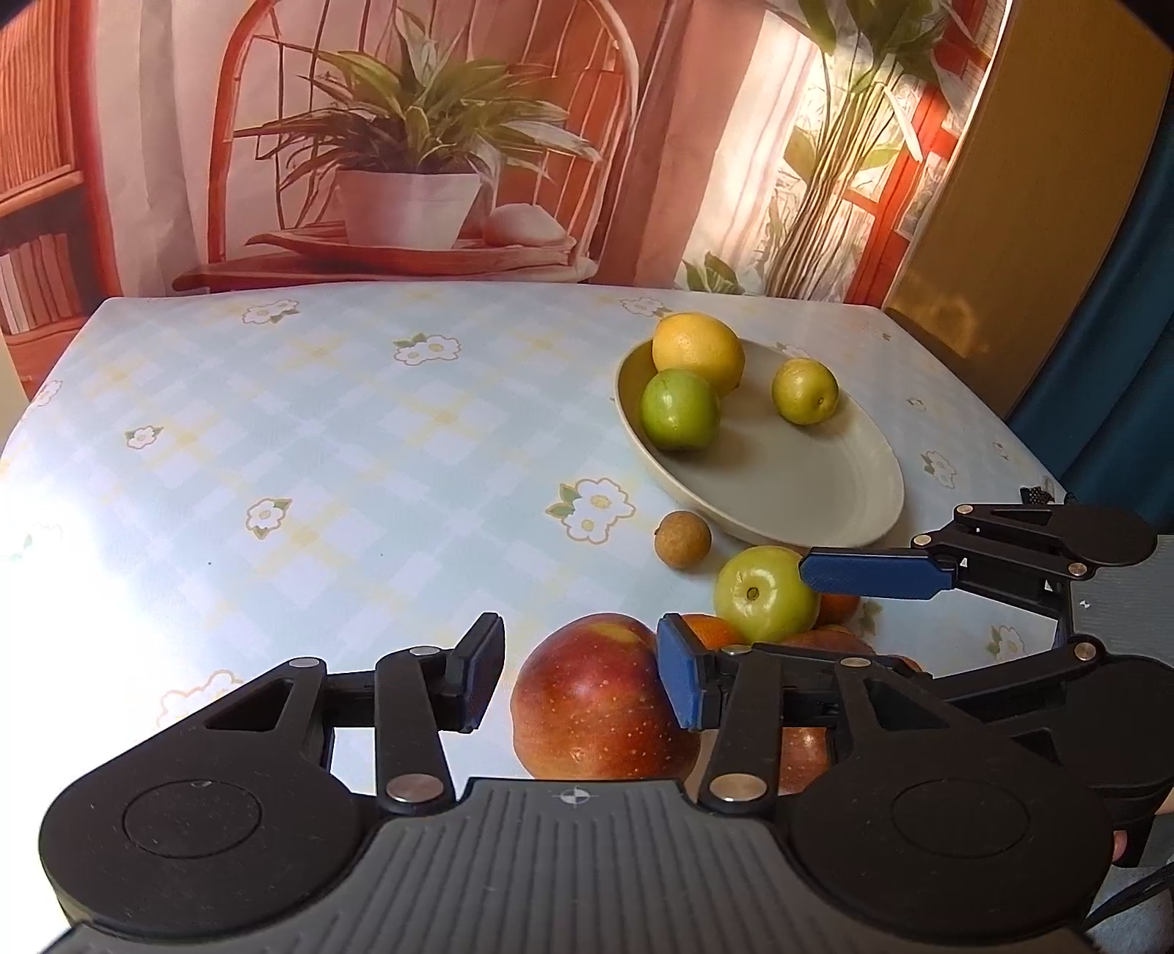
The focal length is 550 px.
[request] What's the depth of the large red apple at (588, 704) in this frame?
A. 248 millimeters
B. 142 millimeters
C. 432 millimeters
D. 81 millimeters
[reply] B.
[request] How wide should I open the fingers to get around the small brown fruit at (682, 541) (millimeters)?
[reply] 26 millimeters
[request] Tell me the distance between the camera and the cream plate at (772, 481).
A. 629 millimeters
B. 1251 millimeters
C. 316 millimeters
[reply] C.
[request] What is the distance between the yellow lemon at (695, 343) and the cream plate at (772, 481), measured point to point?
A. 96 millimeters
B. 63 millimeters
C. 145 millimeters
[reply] A.
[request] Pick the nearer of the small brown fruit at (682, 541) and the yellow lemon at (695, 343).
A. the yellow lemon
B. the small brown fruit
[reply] B.
